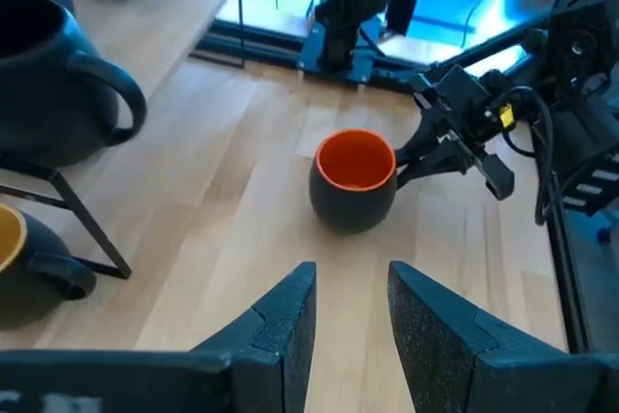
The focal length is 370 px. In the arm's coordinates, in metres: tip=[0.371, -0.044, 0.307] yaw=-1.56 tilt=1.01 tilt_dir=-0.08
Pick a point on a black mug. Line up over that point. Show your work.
Black mug: pixel (33, 84)
Spot straight below the gripper: below the picture
Gap right in the picture ≈ -0.185 m
Gap up in the picture ≈ 0.157 m
Picture right, in the arm's axes = (cos(yaw), sin(yaw)) = (cos(-1.56), sin(-1.56)) = (0.011, -1.000)
Picture up, in the arm's axes = (-sin(yaw), cos(yaw)) = (1.000, 0.011)
Move = gap right · picture right + gap up · picture up = -0.185 · (0.011, -1.000) + 0.157 · (1.000, 0.011) = (0.155, 0.187) m
Goal = tip + move = (0.371, -0.044) + (0.155, 0.187) = (0.526, 0.143) m
Distance to move = √(0.155² + 0.187²) = 0.243 m
Lined up to begin with (within 0.02 m)? 0.243 ≥ 0.02, so no
